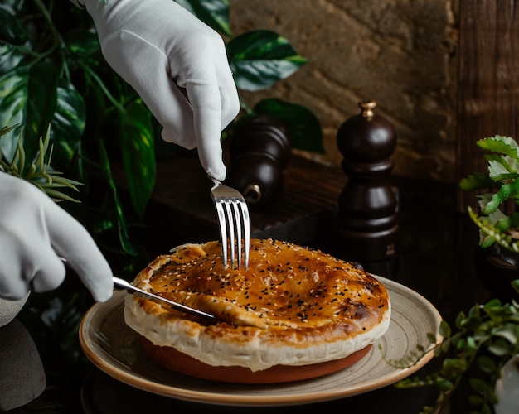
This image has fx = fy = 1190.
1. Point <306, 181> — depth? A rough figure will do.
The camera is 50 in from point <306, 181>.
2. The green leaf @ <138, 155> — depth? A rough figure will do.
The camera is 45 in from the green leaf @ <138, 155>.
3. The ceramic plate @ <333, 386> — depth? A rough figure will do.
The camera is 31 in from the ceramic plate @ <333, 386>.
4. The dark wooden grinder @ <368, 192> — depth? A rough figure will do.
The camera is 44 in from the dark wooden grinder @ <368, 192>.
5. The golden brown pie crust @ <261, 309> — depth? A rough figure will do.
The camera is 32 in from the golden brown pie crust @ <261, 309>.
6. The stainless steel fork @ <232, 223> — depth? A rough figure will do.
The camera is 34 in from the stainless steel fork @ <232, 223>.
